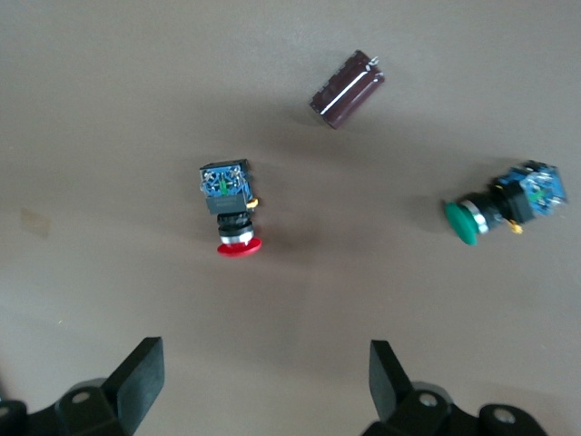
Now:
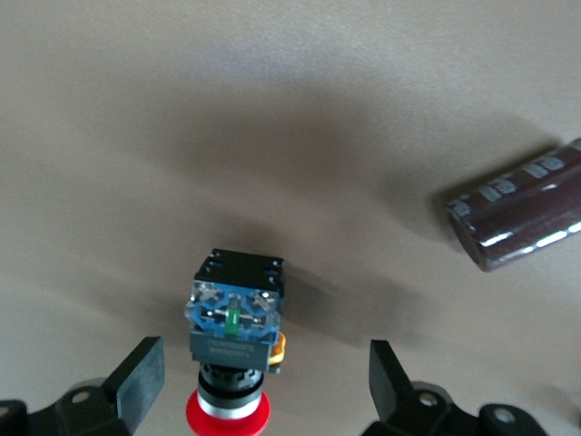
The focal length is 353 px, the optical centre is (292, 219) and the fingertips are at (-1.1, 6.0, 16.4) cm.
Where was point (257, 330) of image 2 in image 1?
[236, 188]
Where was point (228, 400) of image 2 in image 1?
[232, 231]
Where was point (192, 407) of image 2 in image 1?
[219, 245]
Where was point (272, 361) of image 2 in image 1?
[250, 206]
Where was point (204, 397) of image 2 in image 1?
[221, 234]
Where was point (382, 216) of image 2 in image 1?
[291, 123]
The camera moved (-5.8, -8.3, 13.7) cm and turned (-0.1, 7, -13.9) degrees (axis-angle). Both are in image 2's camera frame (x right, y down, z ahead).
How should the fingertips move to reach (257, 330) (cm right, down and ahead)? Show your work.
Same point in image 1: (236, 188)
Lens distortion: small
With the camera's turn undone = (236, 188) rotated by (0.1, -7, 13.9) degrees = (201, 168)
Disparity in y = 168 - 330 = -162 px
Pixels from centre = 168 - 219 = -51 px
Depth = (focal length * move down - pixels from centre * move ahead) / disparity = (353 * (-8.3) - (-51) * 13.7) / (-162) = (-2929.9 - (-698.7)) / (-162) = -2231.2 / (-162) = 13.8 cm
Right of the camera = (x - centre x) * depth / focal length = (257 - 292) * 13.8 / 353 = -1.4 cm
Down from the camera = (y - centre y) * depth / focal length = (330 - 219) * 13.8 / 353 = 4.3 cm
Offset = (right, down, depth) - fingertips = (-1.4, 4.3, 13.8) - (-1.1, 6.0, 16.4) = (-0.3, -1.7, -2.6) cm
Between the fingers? no
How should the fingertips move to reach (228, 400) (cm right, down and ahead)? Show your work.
Same point in image 1: (232, 231)
Lens distortion: small
With the camera's turn undone = (232, 231) rotated by (0.1, -7, 13.9) degrees = (186, 210)
Disparity in y = 210 - 400 = -190 px
Pixels from centre = 210 - 219 = -9 px
Depth = (focal length * move down - pixels from centre * move ahead) / disparity = (353 * (-8.3) - (-9) * 13.7) / (-190) = (-2929.9 - (-123.3)) / (-190) = -2806.6 / (-190) = 14.8 cm
Right of the camera = (x - centre x) * depth / focal length = (228 - 292) * 14.8 / 353 = -2.7 cm
Down from the camera = (y - centre y) * depth / focal length = (400 - 219) * 14.8 / 353 = 7.6 cm
Offset = (right, down, depth) - fingertips = (-2.7, 7.6, 14.8) - (-1.1, 6.0, 16.4) = (-1.6, 1.6, -1.6) cm
Between the fingers? maybe
